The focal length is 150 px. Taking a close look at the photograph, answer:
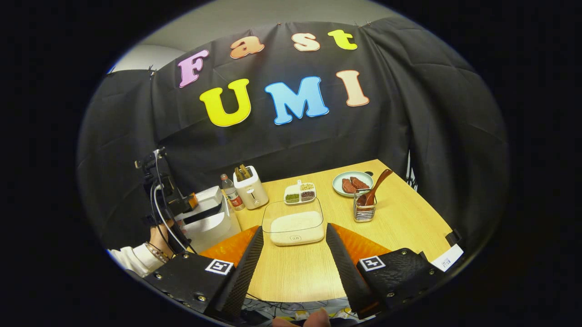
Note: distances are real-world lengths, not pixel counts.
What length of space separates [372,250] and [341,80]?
1002 mm

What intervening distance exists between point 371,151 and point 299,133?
0.540m

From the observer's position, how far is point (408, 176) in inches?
35.18

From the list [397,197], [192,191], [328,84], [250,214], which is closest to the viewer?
[397,197]

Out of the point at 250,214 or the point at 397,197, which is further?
the point at 250,214

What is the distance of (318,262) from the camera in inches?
13.58

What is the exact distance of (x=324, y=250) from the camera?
0.388 meters

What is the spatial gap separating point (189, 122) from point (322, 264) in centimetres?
110.3

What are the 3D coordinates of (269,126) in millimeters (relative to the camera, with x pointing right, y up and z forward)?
(-134, 272, 848)

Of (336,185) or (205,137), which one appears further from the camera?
(205,137)

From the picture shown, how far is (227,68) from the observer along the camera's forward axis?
2.124ft

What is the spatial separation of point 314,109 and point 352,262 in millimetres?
897

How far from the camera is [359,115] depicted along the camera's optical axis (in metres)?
0.843

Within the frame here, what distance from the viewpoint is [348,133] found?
2.937 feet

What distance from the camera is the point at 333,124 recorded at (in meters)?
0.869

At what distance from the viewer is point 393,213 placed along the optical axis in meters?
0.426

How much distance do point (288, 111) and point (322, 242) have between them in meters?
0.783

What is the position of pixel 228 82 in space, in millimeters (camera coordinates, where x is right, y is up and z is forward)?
(-392, 586, 689)

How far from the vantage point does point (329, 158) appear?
0.958m

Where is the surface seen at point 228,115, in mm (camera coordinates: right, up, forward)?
(-381, 347, 769)

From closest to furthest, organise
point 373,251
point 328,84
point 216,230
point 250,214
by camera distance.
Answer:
point 373,251 < point 216,230 < point 250,214 < point 328,84

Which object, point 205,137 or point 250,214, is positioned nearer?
point 250,214

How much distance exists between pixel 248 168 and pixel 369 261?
0.778 metres
